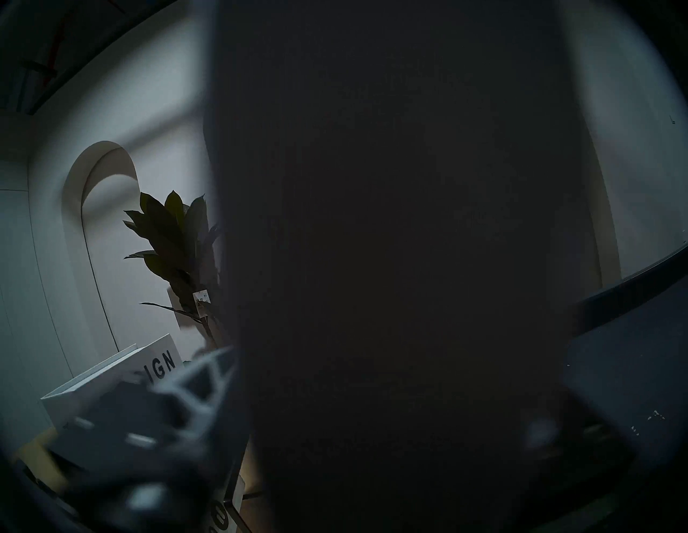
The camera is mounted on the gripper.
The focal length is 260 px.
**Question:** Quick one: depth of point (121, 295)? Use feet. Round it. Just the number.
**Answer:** 5

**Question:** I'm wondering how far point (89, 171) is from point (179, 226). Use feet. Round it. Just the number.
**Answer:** 4

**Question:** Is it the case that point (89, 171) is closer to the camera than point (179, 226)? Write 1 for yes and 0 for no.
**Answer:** 0

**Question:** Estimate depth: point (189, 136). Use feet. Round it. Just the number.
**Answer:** 4

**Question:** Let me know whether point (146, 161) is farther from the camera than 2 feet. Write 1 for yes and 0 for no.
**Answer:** 1

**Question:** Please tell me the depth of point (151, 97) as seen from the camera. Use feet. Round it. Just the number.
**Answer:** 4

